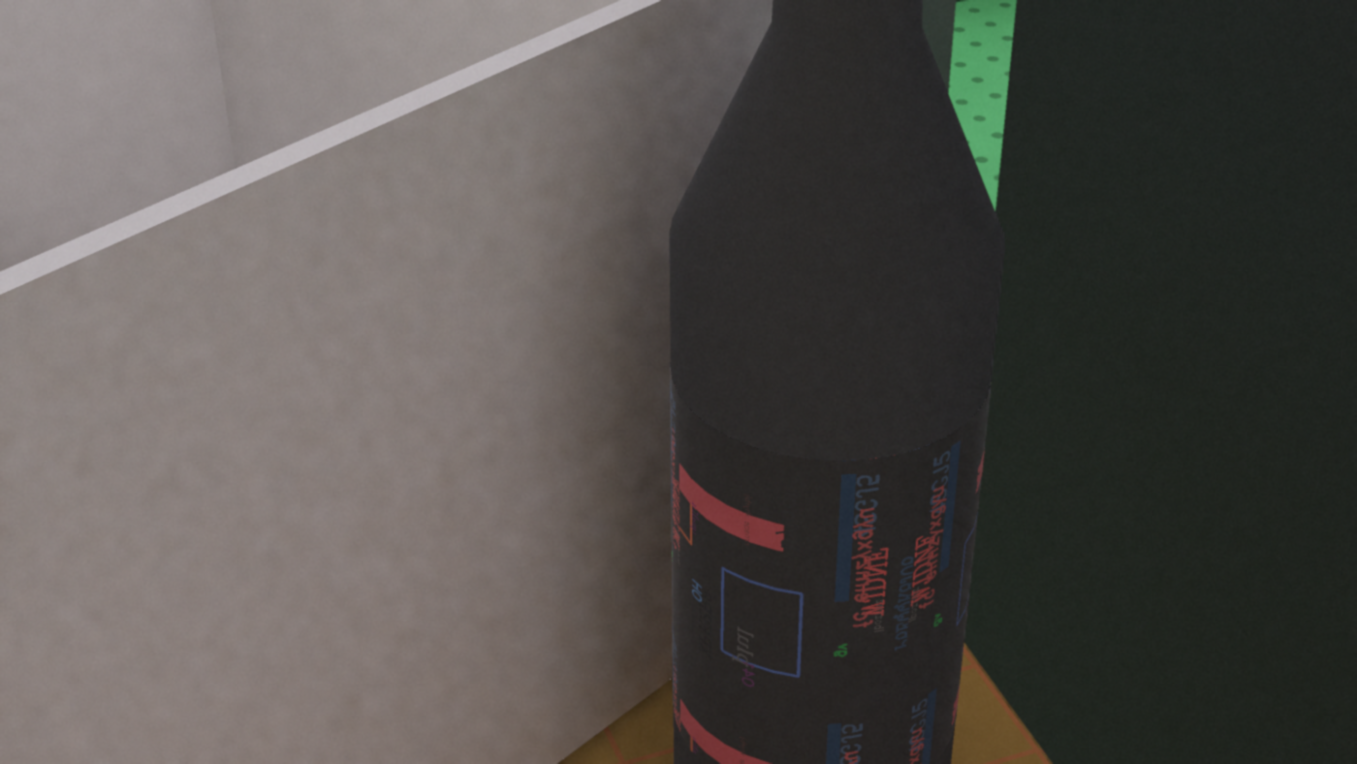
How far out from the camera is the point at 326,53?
2.133ft

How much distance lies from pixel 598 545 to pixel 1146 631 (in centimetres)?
60.3

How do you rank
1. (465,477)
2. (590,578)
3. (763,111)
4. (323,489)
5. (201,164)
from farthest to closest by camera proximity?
(201,164) → (590,578) → (465,477) → (323,489) → (763,111)

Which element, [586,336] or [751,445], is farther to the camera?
[586,336]

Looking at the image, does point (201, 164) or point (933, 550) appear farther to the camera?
point (201, 164)

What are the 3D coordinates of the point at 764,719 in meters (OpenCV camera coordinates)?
(0.021, 0.084, 0.491)

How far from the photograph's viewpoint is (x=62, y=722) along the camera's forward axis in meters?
0.42

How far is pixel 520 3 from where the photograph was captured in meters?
0.57

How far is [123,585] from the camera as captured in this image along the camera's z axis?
0.42 metres

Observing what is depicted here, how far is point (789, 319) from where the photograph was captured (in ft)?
1.39

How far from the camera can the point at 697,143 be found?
50.2cm

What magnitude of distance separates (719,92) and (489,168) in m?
0.08

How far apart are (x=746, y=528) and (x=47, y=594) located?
155 millimetres

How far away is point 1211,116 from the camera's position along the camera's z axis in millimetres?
912

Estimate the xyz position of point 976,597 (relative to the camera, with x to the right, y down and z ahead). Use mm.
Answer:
(191, 138, 1272)

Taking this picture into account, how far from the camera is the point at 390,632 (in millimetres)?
489

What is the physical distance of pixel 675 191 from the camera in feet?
1.65

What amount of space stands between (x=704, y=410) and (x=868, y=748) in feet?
0.34

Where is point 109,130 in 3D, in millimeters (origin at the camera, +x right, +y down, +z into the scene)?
(-194, -86, 677)

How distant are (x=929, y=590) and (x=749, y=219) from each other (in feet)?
0.35

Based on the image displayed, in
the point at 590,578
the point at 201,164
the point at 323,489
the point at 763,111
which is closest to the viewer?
the point at 763,111

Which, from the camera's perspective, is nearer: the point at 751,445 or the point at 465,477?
the point at 751,445
